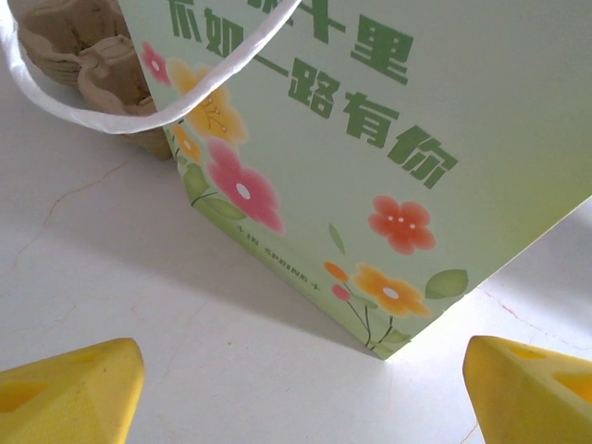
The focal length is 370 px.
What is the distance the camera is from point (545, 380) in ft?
0.22

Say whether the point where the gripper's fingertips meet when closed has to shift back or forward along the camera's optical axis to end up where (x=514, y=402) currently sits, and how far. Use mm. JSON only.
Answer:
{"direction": "back", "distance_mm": 20}

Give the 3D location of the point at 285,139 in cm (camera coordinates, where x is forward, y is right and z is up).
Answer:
(16.4, -0.5, 3.7)

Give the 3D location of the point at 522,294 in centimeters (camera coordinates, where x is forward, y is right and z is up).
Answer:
(30.0, 18.8, -6.1)

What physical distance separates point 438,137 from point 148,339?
238 mm

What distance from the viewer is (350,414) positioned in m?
0.24

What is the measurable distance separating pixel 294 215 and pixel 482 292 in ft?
0.62

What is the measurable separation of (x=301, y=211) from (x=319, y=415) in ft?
0.47

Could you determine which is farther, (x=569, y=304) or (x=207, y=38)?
(x=569, y=304)

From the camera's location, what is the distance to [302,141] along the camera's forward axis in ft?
0.51

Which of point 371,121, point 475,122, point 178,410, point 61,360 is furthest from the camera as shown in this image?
point 178,410

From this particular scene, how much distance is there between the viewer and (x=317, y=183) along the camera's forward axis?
0.17m

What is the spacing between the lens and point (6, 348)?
25.0 centimetres

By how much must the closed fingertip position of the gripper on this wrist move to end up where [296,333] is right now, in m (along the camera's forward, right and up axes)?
(0.177, -0.002, -0.048)

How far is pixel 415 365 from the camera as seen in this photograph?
264mm

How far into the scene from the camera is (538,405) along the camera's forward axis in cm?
6.6

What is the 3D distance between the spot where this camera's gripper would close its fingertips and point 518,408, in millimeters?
48

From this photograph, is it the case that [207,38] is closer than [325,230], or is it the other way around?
[207,38]

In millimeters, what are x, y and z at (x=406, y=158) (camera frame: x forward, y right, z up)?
(125, 38, 22)

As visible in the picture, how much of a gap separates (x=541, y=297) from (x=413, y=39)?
28.9 centimetres

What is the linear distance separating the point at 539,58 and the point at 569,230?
330 millimetres

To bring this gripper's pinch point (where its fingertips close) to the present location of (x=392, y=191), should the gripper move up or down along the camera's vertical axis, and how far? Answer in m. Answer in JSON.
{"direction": "up", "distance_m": 0.046}

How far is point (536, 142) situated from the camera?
0.09 metres

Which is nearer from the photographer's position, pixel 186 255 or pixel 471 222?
pixel 471 222

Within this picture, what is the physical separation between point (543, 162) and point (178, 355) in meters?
0.24

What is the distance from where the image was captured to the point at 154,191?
330 mm

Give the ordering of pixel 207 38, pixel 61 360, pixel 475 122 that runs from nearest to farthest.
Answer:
pixel 61 360, pixel 475 122, pixel 207 38
